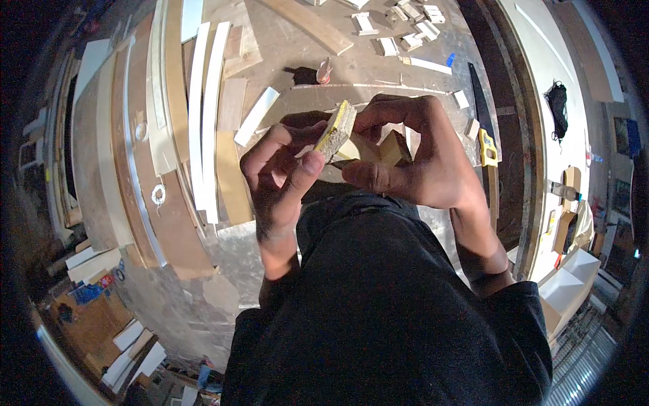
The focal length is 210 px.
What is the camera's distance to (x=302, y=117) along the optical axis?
19.0 centimetres

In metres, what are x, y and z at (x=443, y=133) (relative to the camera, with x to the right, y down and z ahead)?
(0.086, -0.051, 0.134)

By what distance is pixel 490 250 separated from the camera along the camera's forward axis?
206mm

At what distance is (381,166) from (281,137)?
8.5cm

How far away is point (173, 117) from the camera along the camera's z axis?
1.657 feet

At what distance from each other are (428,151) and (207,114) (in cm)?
62.9

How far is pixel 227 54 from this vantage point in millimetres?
488

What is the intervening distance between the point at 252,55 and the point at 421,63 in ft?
1.79

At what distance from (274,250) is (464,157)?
223mm

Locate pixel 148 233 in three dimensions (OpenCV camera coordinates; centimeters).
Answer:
(-70.4, 12.2, 58.4)

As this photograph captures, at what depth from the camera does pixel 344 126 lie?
14.5 centimetres

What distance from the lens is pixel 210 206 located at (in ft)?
1.98

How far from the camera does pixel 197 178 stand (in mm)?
573

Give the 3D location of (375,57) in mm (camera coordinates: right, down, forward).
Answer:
(147, -454, 534)

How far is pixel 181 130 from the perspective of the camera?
53.0 centimetres

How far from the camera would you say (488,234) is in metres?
0.18
